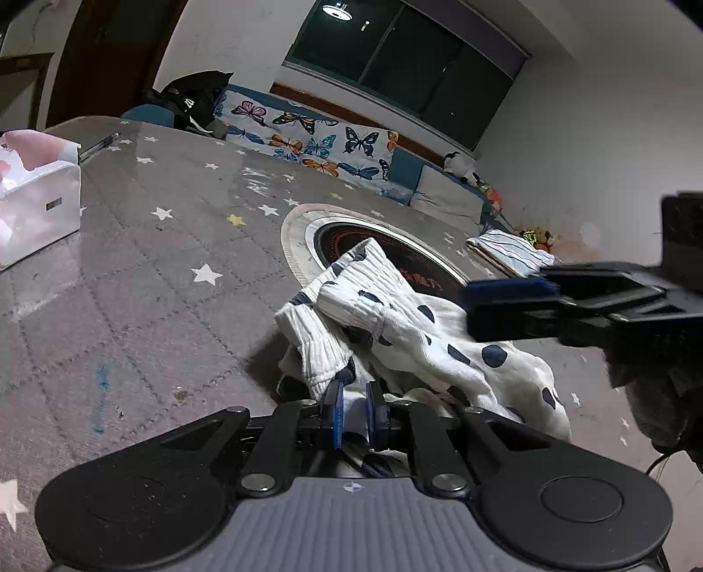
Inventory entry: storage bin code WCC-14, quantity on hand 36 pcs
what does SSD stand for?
Solid-state drive

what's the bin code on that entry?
WCC-14

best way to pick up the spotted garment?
Pinch a raised fold, lift gently

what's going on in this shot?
A black gripper is at a crumpled white garment with dark spots on a grey star-patterned table, with a sofa and a dark window behind.

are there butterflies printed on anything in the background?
Yes, there are colourful butterflies on the white fabric at the sofa.

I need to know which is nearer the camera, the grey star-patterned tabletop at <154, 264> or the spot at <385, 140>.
the grey star-patterned tabletop at <154, 264>

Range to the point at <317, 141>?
about 170.9 centimeters

